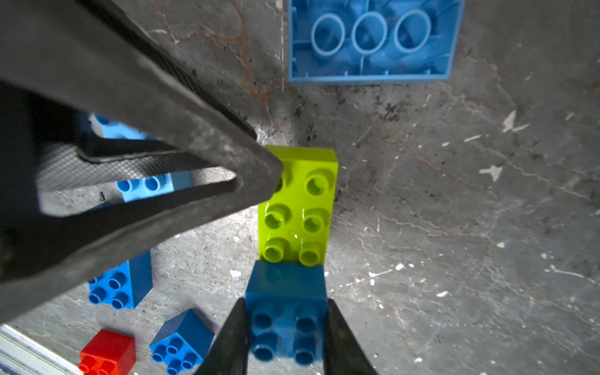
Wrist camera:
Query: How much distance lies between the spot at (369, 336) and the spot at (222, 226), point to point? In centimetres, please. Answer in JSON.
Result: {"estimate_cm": 13.7}
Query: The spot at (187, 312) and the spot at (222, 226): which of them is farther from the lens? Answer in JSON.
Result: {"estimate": "spot at (187, 312)"}
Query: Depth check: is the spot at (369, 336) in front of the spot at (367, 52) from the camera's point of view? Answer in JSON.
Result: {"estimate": false}
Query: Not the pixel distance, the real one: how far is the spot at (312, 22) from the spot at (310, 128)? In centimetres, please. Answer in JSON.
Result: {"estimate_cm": 4.5}
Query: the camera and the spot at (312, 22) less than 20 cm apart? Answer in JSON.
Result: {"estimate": true}
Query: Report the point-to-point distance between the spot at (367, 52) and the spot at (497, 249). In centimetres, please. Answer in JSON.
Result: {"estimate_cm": 13.9}
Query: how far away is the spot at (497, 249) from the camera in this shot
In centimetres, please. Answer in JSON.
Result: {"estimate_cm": 13.1}
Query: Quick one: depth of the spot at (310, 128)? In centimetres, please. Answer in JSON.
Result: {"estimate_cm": 11.7}
